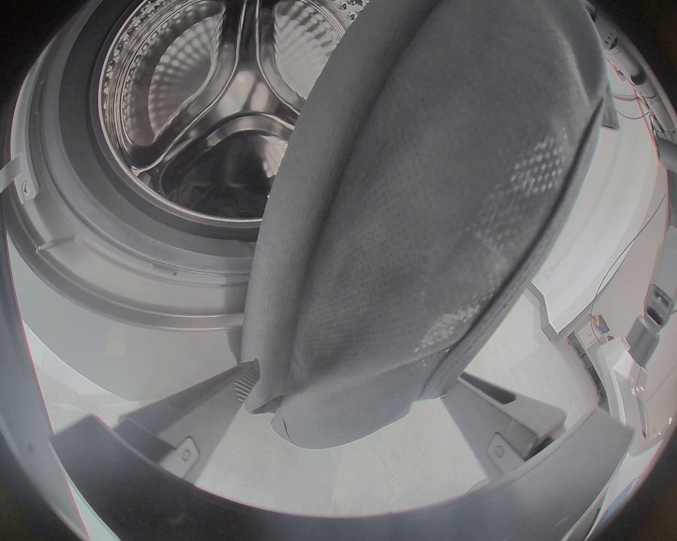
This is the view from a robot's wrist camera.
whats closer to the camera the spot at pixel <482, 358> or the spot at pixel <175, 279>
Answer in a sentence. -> The spot at pixel <175, 279> is nearer.
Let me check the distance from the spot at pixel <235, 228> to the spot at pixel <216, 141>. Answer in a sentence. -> My estimate is 23.0 cm.
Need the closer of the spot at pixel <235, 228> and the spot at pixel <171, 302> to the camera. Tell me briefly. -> Closer: the spot at pixel <171, 302>
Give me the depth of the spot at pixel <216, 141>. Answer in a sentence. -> It's roughly 25.3 cm from the lens.
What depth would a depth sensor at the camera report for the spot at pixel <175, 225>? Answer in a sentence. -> It's roughly 13.2 cm from the lens.
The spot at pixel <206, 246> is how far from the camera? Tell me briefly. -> Depth: 13.9 cm.
